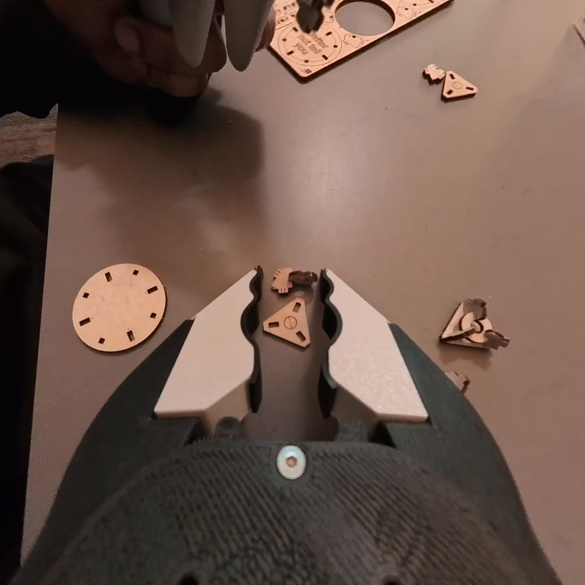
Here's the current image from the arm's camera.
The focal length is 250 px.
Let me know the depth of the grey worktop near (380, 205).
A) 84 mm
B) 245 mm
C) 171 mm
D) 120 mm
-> C
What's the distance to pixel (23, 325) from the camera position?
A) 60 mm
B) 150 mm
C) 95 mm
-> B
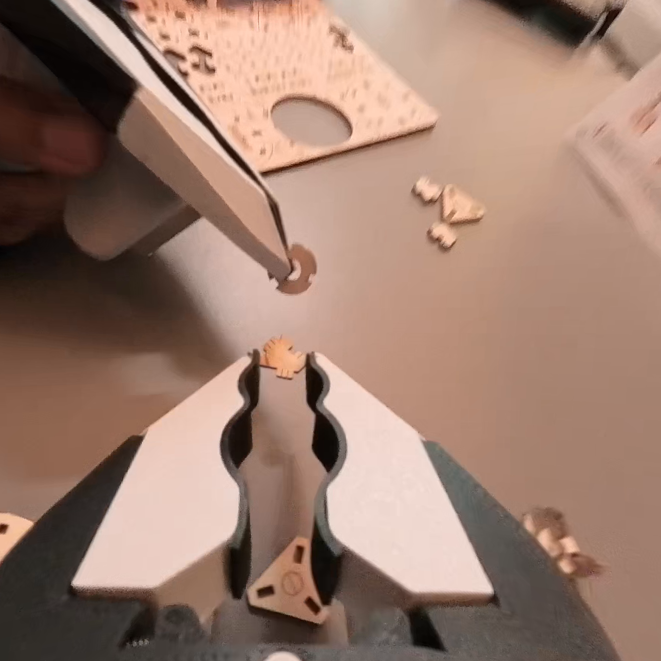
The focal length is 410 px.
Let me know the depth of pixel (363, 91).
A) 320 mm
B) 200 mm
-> A
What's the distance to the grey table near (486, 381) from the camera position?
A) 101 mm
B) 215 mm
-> B
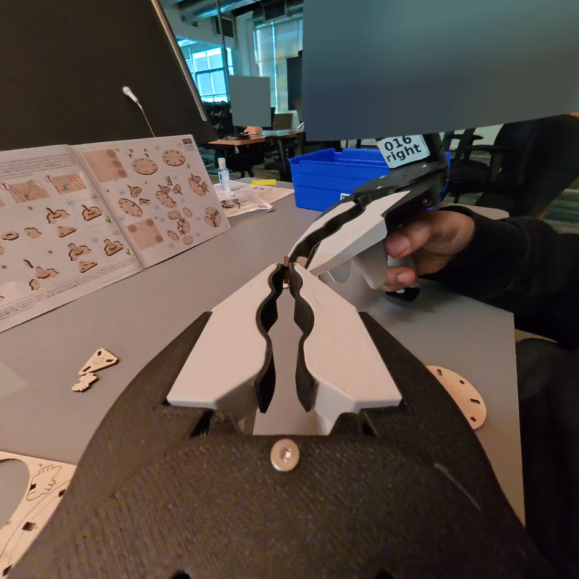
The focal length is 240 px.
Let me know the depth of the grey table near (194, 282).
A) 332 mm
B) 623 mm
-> A
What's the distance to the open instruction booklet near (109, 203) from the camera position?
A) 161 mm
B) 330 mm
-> B
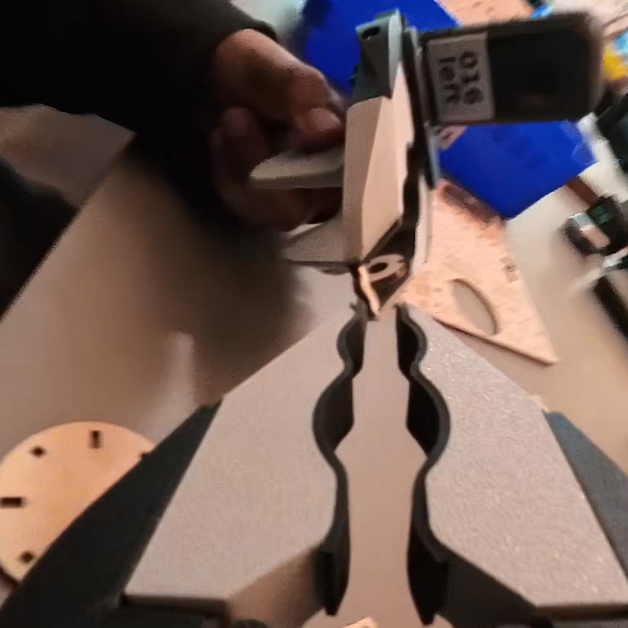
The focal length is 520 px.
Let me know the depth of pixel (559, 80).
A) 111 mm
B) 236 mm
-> B
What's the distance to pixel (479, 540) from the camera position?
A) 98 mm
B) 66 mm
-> B
